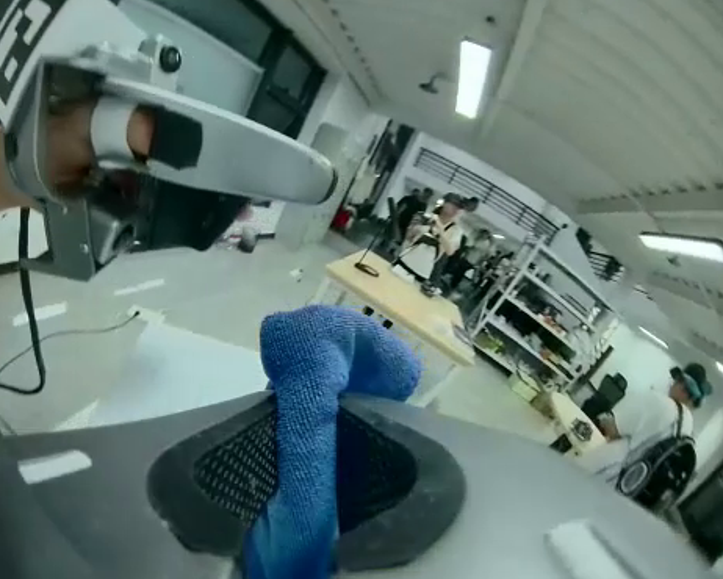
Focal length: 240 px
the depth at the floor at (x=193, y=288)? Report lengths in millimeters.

about 1551 mm

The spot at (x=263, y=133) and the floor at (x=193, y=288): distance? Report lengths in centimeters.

about 195.0 cm

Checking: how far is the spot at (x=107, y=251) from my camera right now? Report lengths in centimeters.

about 7.8 cm

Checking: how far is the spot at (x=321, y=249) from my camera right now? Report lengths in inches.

about 142.8 in

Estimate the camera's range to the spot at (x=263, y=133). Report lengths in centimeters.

about 7.5 cm

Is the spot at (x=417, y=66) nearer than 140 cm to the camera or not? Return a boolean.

false

